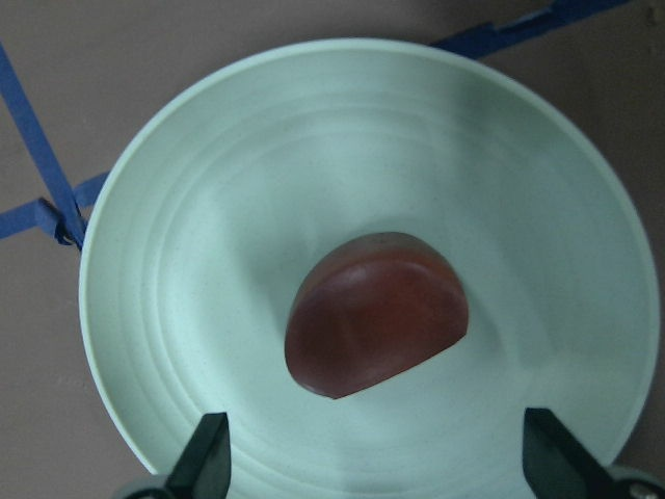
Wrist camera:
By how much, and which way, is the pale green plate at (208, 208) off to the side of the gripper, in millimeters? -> It's 61 millimeters left.
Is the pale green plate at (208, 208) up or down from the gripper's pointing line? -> In the tool frame, the vertical direction toward the pale green plate at (208, 208) is up.
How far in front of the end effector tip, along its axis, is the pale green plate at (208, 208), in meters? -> The pale green plate at (208, 208) is 0.030 meters ahead.
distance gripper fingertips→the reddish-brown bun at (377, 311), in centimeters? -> My estimate: 4.1 centimeters.
